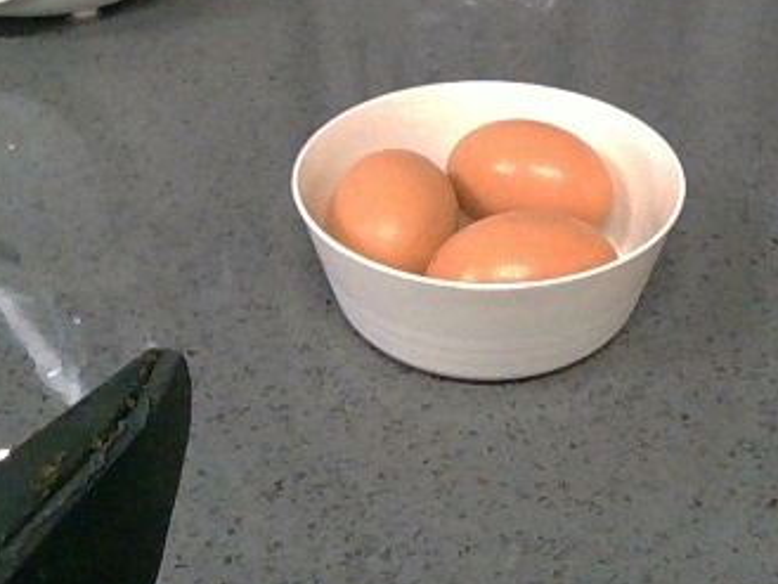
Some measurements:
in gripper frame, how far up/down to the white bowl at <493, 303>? down 0.081 m
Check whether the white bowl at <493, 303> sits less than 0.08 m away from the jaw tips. no
